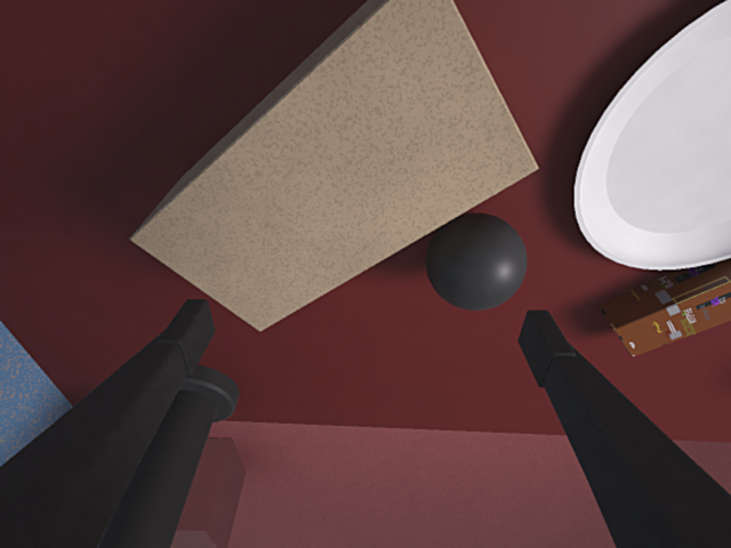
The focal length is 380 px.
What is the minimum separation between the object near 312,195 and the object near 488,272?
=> 1.3 inches
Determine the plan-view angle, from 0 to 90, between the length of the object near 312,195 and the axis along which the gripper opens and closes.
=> 39°
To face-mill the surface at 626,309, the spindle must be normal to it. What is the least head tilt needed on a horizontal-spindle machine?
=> 0°
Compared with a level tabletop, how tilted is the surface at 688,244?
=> 25°
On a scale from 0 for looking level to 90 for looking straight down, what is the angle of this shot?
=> 50°
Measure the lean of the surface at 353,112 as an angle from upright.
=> 90°
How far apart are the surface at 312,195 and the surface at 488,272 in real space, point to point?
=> 4.5 inches
